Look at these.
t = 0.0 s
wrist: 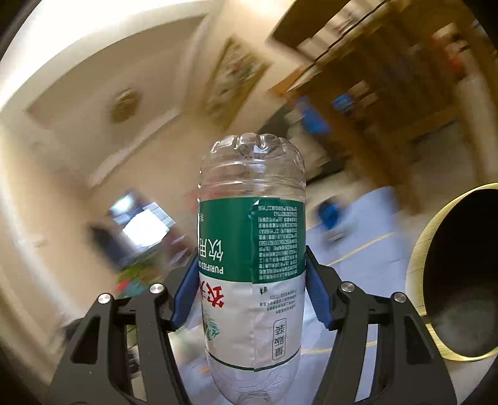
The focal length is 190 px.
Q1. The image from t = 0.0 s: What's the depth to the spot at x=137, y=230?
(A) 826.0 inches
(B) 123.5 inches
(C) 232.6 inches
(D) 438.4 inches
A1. B

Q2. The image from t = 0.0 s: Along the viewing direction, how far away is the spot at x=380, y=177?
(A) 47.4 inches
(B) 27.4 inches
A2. B

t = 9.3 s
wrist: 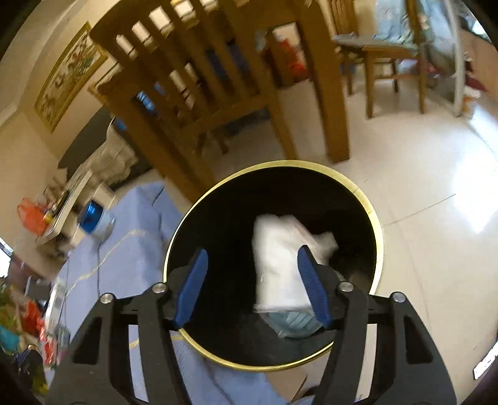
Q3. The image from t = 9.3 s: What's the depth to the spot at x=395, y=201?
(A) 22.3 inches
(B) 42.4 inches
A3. A

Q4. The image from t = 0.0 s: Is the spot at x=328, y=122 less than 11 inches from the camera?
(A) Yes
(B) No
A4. B

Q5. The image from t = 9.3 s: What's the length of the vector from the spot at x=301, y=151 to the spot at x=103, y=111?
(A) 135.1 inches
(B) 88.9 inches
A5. B

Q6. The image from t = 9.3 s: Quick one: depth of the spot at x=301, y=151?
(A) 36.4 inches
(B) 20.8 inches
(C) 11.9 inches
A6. A

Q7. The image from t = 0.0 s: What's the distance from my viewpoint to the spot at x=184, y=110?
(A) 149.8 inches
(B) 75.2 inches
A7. A

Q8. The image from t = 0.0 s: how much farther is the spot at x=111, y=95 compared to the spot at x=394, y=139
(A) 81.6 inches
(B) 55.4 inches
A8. B

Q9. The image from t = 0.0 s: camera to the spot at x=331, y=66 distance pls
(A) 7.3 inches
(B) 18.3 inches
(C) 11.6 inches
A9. B

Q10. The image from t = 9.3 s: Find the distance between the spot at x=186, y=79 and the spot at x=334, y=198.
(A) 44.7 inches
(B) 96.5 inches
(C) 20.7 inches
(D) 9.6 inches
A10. C

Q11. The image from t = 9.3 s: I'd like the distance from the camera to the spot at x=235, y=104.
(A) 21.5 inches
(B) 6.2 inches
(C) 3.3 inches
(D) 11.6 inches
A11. A

